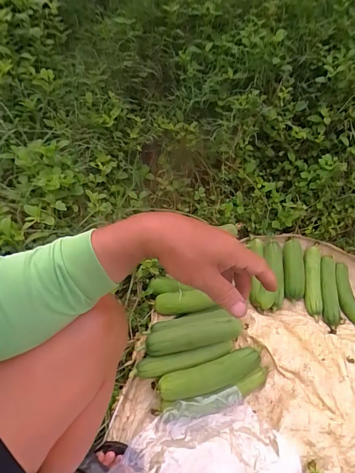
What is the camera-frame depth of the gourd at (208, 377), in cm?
72.3
